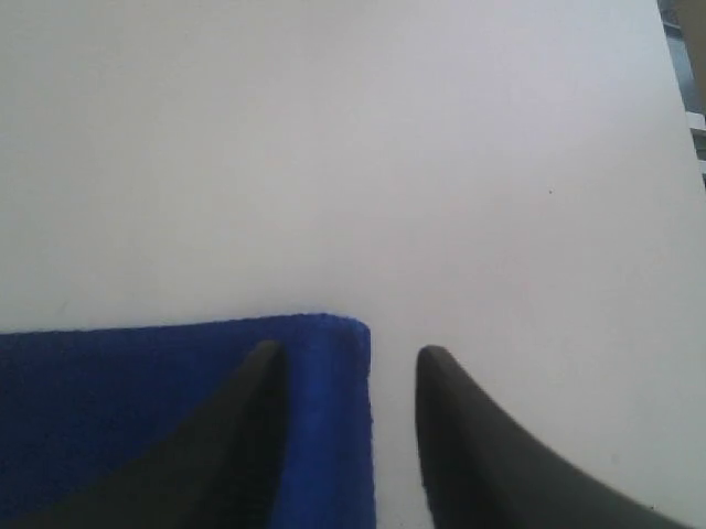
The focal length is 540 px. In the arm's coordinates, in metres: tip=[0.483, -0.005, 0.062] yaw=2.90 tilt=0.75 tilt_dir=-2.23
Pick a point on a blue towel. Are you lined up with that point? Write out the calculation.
Blue towel: pixel (89, 397)
Spot straight below the gripper: (286, 393)
Error right in the image: about -0.054 m
Error up in the image: about -0.002 m
Image right, in the arm's axes = (cos(yaw), sin(yaw)) = (cos(2.90), sin(2.90)) = (-0.971, 0.239)
Image up, in the arm's axes = (-sin(yaw), cos(yaw)) = (-0.239, -0.971)
Move = error right * image right + error up * image up = -0.054 * (-0.971, 0.239) + (-0.002) * (-0.239, -0.971) = (0.053, -0.011) m
New position = tip + move = (0.483, -0.005) + (0.053, -0.011) = (0.536, -0.016) m
Length of the move = sqrt(0.053^2 + (-0.011)^2) = 0.054 m
Lined up (within 0.02 m)? 0.054 >= 0.02, so no
